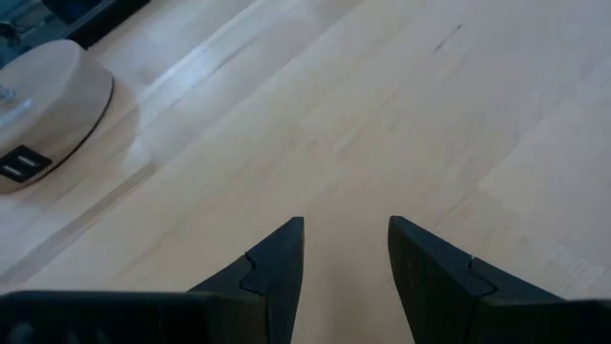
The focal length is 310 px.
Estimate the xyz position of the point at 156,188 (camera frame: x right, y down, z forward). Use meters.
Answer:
(-0.092, 0.008, 0.187)

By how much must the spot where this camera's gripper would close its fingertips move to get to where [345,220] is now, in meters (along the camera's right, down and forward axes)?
(0.007, 0.001, 0.031)

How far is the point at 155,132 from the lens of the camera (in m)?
0.215

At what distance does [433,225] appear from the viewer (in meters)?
0.128

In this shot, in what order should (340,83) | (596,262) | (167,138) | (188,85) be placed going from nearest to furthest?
(596,262), (340,83), (167,138), (188,85)

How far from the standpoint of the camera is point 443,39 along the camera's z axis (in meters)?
0.179

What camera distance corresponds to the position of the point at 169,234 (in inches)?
6.55

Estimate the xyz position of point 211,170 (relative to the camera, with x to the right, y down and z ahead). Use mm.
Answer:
(-57, -3, 181)

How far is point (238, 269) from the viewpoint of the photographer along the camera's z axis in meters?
0.066

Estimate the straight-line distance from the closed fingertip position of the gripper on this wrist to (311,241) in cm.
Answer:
3.4

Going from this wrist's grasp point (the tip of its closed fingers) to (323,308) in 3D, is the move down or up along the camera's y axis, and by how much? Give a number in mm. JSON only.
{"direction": "down", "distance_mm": 34}

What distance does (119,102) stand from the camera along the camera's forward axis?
9.80 inches

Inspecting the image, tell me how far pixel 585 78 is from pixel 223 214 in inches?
7.27

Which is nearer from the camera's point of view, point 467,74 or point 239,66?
point 467,74

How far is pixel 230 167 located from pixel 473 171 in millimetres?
125

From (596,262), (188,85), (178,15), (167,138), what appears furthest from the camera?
(178,15)

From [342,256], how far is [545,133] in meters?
0.103

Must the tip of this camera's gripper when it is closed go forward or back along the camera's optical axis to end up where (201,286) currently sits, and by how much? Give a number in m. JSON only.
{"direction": "back", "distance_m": 0.051}

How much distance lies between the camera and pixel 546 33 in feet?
0.522

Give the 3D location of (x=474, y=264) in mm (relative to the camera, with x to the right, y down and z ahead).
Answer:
(38, 20, 70)

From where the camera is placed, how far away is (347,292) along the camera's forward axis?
125 millimetres

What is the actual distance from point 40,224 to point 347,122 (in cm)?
20.9

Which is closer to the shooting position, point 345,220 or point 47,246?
point 345,220

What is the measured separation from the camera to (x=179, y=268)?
0.154 meters

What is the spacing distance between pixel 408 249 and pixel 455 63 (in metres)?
0.127

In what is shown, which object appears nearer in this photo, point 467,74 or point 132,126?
point 467,74

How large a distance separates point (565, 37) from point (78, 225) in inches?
11.54
